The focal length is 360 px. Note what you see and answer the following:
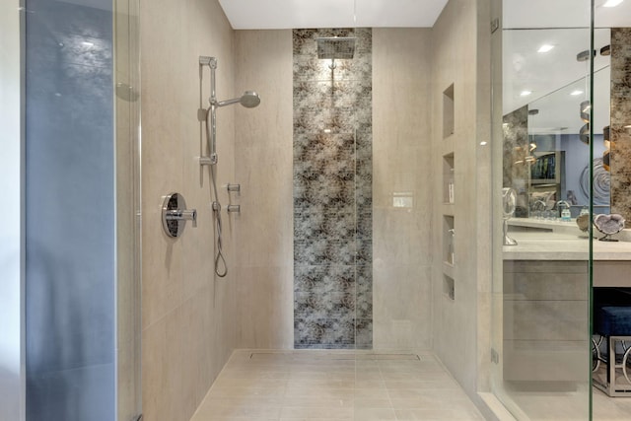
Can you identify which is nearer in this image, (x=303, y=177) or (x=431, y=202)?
(x=431, y=202)

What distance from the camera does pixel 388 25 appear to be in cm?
184

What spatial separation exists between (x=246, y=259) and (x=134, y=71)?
2.04 metres

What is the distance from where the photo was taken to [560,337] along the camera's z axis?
1.54 metres

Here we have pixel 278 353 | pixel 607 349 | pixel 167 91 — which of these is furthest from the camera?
pixel 278 353

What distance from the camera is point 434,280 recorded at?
5.90ft

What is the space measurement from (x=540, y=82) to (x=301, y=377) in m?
2.13

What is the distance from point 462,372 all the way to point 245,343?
1.62 metres

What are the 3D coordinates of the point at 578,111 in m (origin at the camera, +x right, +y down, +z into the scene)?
(1.08, -0.41, 1.48)

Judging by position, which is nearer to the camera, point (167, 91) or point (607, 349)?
point (167, 91)

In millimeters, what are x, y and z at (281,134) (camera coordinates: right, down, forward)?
(-263, -587, 2775)

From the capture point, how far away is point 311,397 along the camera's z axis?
209cm

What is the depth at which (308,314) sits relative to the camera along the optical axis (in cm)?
280

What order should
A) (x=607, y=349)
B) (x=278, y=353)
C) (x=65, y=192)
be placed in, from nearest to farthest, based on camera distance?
1. (x=65, y=192)
2. (x=607, y=349)
3. (x=278, y=353)

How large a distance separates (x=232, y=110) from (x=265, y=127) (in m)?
0.28

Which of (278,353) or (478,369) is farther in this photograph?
(278,353)

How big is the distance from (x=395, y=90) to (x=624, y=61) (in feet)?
7.47

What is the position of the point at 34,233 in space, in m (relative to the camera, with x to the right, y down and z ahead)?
(-0.63, 0.05, 0.81)

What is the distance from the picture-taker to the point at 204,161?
2.07 m

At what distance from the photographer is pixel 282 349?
2783 mm

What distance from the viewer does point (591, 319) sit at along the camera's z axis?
1369 mm

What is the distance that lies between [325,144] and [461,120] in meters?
1.16

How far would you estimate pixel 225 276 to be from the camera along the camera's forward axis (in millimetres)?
2549
